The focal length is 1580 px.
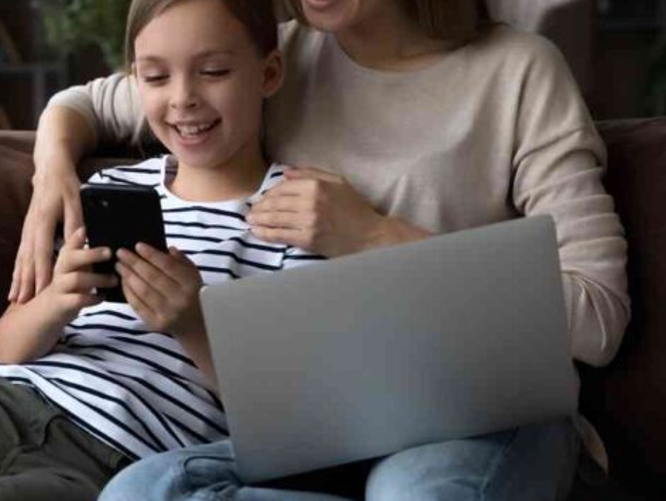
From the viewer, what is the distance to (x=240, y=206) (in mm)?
1768

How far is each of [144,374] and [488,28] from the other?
58cm

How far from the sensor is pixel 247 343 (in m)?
1.36

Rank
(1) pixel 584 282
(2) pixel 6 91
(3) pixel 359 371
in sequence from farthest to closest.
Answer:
(2) pixel 6 91
(1) pixel 584 282
(3) pixel 359 371

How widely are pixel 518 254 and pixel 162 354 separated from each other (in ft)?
1.61

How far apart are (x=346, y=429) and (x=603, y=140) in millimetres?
579

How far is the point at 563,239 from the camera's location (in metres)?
1.69

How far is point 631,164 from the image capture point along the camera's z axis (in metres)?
1.81

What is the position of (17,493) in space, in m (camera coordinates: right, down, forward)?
(-0.29, 0.22, 1.44)

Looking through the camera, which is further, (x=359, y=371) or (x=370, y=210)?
(x=370, y=210)

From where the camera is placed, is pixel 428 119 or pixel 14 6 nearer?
pixel 428 119

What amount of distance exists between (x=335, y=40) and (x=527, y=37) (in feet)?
0.76

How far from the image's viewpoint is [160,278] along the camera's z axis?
1.54m

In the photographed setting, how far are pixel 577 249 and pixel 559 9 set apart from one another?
3.81m

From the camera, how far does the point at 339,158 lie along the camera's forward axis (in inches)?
71.9

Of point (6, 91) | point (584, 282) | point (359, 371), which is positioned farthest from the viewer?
point (6, 91)

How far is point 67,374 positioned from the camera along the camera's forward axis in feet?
5.43

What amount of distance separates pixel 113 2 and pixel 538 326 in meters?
3.16

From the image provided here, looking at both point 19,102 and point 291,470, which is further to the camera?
point 19,102

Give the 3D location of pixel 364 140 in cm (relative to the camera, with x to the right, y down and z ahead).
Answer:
(4, -13, 182)

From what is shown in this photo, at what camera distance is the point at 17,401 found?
1.63m

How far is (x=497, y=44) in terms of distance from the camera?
71.6 inches

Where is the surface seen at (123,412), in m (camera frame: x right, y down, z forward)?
(-0.21, 0.17, 1.61)
